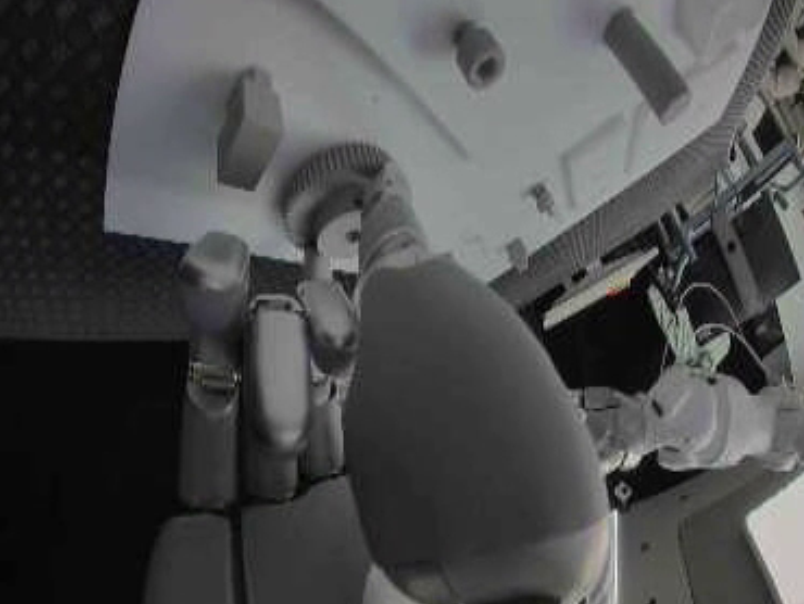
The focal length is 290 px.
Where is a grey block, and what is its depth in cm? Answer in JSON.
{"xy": [248, 129], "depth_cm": 6.5}
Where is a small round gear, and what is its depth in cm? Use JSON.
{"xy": [333, 194], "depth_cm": 12.4}
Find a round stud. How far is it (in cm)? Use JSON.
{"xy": [479, 53], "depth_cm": 6.6}
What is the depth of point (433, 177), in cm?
15.3
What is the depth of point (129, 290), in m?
0.130
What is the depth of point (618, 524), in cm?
168.7
